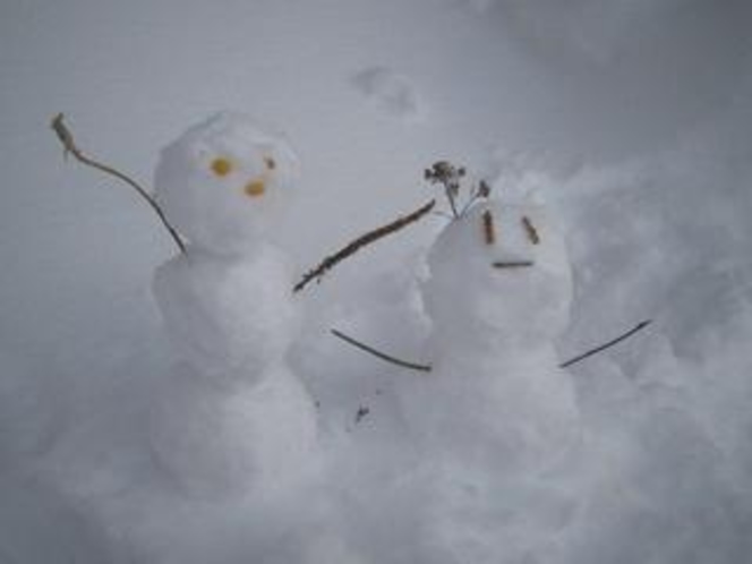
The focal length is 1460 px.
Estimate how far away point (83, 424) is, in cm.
156.1
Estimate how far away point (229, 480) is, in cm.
147.1
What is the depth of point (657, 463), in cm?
151.3
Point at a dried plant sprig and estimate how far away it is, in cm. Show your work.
Location: (112, 172)
Edges: (51, 122), (185, 245)
Size in pixels = √((185 − 51)² + (245 − 122)²) = 182 px
True size ≈ 17.0 cm
Distance from the camera = focal length × true size / size in pixels = 1460 × 17.0 / 182 = 136.4 cm
